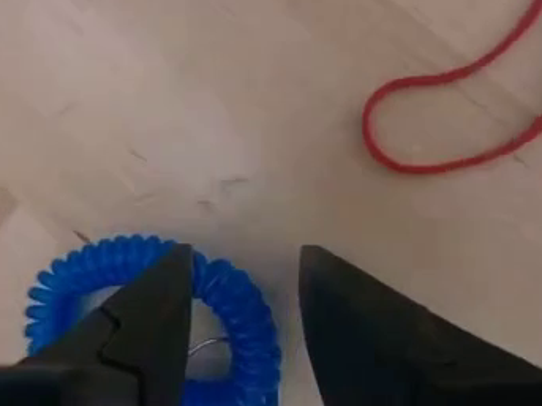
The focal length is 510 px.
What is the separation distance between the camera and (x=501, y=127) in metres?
0.110

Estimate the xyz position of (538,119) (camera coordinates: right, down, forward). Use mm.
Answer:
(53, -17, 109)

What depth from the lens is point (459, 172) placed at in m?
0.112

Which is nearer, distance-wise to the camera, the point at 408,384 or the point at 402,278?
the point at 408,384

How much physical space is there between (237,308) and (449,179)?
52mm

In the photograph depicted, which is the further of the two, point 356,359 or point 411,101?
point 411,101

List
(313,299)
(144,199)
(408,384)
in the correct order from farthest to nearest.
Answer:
(144,199) > (313,299) > (408,384)

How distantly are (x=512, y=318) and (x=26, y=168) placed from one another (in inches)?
4.53

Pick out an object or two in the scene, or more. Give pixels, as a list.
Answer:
- red band [511,63]

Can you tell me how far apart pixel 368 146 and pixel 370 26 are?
2.6 cm

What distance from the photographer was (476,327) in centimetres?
11.4

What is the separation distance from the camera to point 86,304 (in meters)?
0.118

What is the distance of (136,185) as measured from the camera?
11.8 cm

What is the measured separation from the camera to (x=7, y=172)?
0.121 meters

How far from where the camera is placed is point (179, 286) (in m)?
0.084

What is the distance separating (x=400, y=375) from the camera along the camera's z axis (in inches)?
2.63

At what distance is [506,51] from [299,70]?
0.042 metres

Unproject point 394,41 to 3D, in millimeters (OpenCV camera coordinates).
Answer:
(26, -34, 111)
